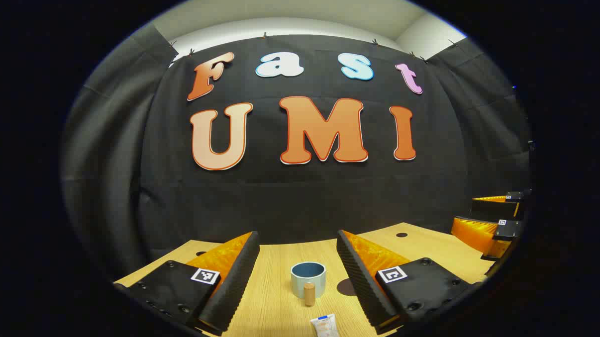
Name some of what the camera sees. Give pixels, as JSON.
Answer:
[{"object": "blue-grey cup", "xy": [308, 279]}, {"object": "white toothpaste", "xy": [325, 329]}, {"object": "dark round coaster", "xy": [346, 288]}, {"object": "desk", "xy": [277, 306]}]

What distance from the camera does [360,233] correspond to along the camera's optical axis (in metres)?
0.66

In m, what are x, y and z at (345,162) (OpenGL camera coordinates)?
(0.200, 0.029, -0.686)

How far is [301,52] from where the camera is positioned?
2.263ft

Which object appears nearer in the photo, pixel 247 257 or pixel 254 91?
pixel 247 257

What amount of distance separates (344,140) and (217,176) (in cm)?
60.3

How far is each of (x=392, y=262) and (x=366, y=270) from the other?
0.065 feet

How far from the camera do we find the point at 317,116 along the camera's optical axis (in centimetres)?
67.6

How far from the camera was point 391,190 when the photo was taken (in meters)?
0.68

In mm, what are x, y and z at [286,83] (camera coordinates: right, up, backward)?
(-65, 473, -677)

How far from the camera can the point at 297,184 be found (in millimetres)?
673

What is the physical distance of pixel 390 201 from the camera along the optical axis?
67.9 cm

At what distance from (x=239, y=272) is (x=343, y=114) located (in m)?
0.75

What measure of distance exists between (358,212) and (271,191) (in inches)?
16.06

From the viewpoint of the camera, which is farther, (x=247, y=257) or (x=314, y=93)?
(x=314, y=93)

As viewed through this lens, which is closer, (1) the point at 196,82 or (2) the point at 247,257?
(2) the point at 247,257

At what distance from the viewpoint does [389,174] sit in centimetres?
68.2

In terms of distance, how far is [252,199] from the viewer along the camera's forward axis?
0.66 m
